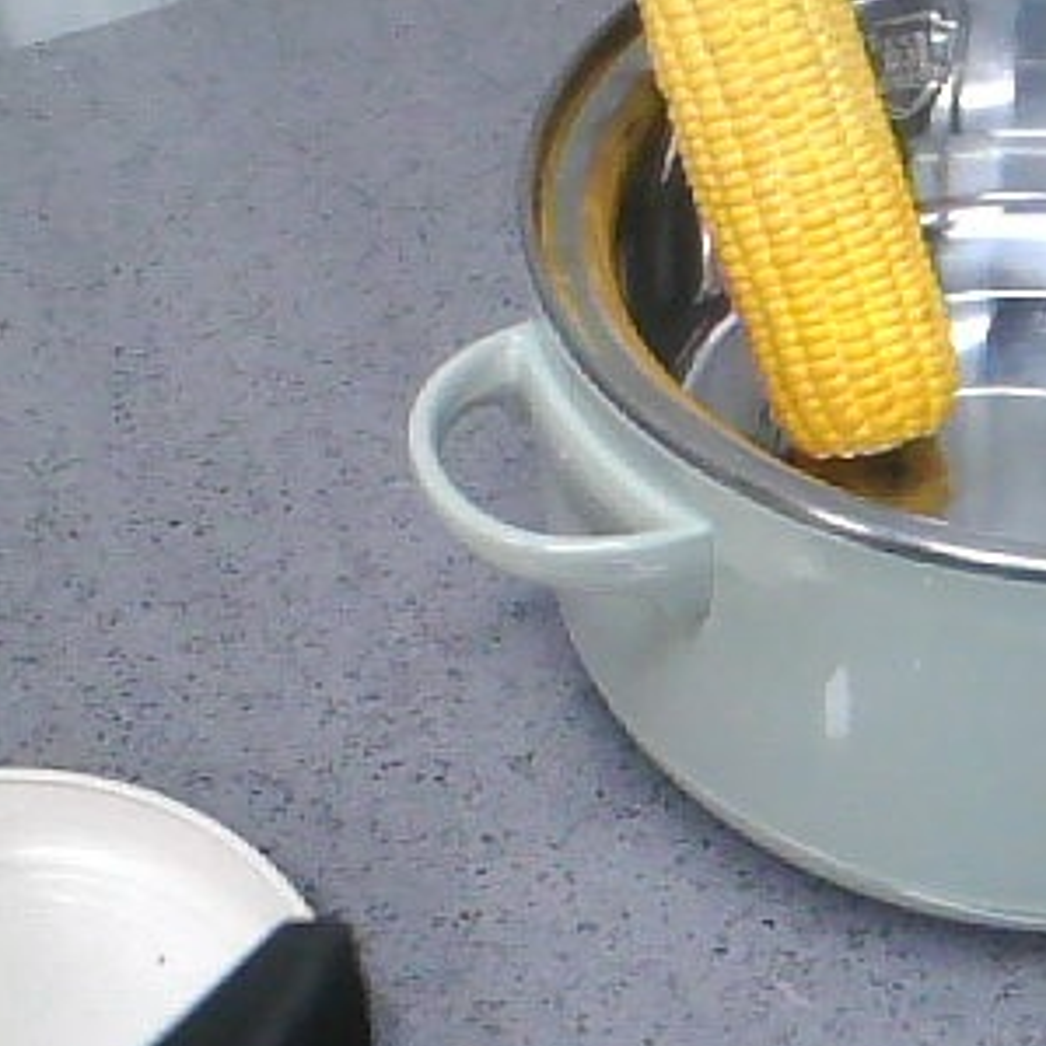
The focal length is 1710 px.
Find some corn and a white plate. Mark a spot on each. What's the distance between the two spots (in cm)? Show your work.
Corn: pixel (760, 57), depth ≈ 37.9 cm
White plate: pixel (29, 918), depth ≈ 39.7 cm
Gap in the image plane ≈ 25.6 cm
Depth gap = 39.7 - 37.9 = 1.8 cm
Distance = sqrt(gap in the image plane^2 + depth gap^2) = sqrt(25.6^2 + 1.8^2) = 25.7 cm
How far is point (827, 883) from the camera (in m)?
0.391
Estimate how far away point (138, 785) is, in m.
0.418
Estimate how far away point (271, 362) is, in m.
0.519
